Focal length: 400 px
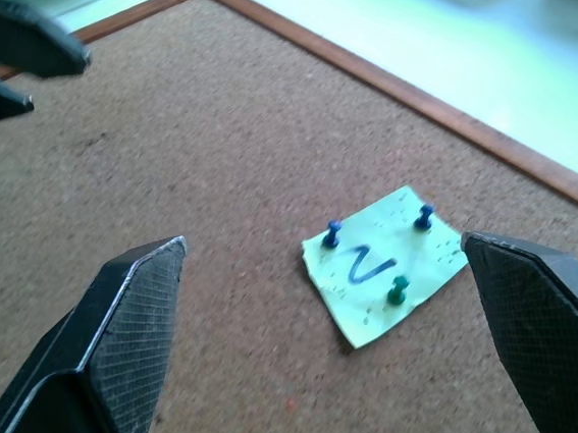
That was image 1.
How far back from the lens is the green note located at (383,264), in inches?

7.2 inches

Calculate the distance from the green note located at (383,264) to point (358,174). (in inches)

2.2 inches

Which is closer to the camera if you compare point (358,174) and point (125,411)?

Point (125,411)

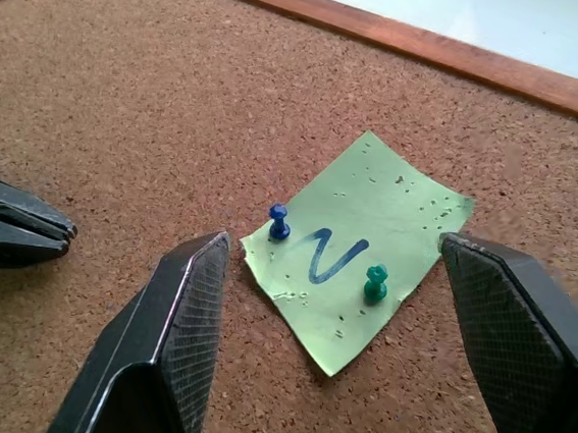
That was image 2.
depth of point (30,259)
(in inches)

5.5 inches

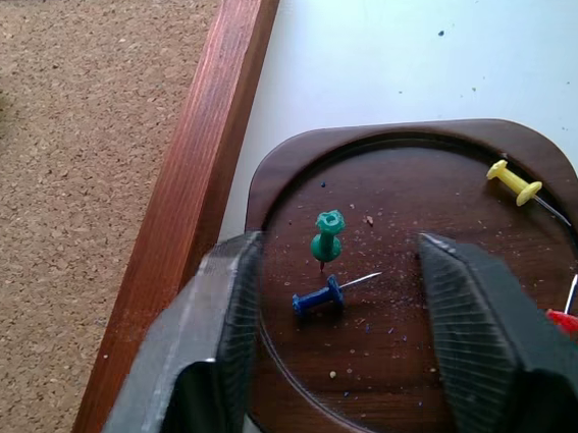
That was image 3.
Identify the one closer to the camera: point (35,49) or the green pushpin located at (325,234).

The green pushpin located at (325,234)

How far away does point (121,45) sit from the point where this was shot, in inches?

6.6 inches

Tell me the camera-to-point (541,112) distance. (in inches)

5.3 inches

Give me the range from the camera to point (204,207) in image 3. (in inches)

4.6 inches

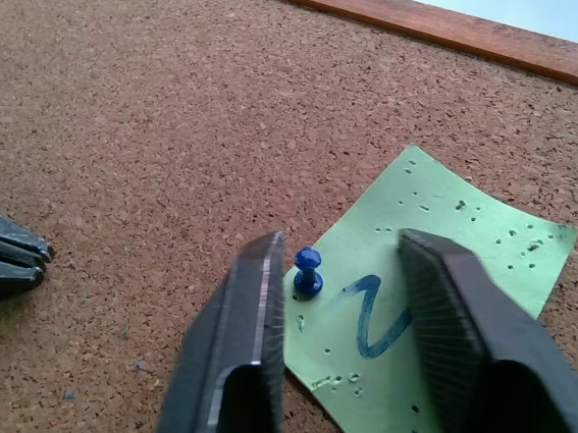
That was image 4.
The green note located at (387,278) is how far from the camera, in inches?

3.9 inches

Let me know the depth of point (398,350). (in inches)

3.6 inches

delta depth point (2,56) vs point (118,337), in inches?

3.0 inches

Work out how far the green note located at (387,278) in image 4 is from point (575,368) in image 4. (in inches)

1.7 inches

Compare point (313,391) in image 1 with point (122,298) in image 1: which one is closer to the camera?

Point (122,298) in image 1

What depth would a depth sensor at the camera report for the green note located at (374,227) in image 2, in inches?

5.5 inches

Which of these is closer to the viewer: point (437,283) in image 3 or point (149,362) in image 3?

Point (149,362) in image 3

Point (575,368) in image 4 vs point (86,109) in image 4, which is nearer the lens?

Point (575,368) in image 4

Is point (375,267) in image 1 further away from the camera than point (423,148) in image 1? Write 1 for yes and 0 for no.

0

